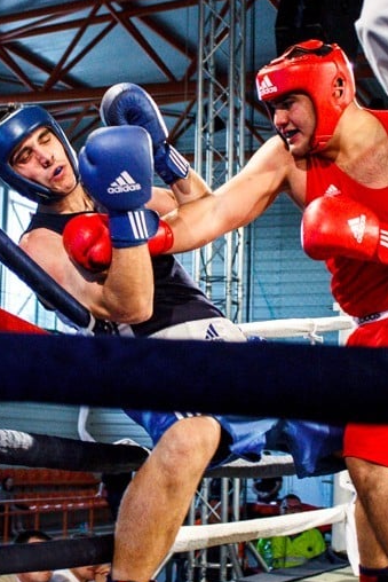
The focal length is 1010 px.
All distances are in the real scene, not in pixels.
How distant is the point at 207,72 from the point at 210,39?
27 cm

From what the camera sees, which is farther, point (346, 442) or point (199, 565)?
point (199, 565)

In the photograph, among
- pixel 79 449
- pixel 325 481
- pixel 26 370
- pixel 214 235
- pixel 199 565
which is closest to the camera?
pixel 26 370

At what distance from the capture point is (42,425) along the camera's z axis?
15317 millimetres

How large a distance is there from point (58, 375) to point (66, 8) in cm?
1071

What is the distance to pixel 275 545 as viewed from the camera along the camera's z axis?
811 cm

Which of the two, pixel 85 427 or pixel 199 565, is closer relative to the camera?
pixel 85 427

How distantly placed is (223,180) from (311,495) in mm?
8456

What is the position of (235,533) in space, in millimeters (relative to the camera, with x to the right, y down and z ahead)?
(132, 782, 3291)

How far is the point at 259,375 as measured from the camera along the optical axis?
28.8 inches

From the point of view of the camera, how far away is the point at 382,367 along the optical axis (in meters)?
0.72

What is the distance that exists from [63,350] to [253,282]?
50.7 ft

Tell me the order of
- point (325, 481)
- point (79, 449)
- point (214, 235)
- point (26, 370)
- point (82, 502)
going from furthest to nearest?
point (325, 481)
point (82, 502)
point (214, 235)
point (79, 449)
point (26, 370)

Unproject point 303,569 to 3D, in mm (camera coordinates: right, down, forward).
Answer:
(477, 1213, 4451)

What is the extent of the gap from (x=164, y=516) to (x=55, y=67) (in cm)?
1100

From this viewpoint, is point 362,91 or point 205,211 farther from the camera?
point 362,91

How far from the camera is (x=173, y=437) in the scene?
2263 mm

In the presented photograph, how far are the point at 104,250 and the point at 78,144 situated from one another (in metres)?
13.4

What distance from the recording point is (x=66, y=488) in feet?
47.5

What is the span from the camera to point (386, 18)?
1215 mm

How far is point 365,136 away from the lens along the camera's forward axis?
2.38m

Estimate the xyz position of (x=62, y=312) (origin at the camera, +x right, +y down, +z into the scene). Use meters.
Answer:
(-0.32, 0.05, 2.45)

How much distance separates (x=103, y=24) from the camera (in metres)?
12.0
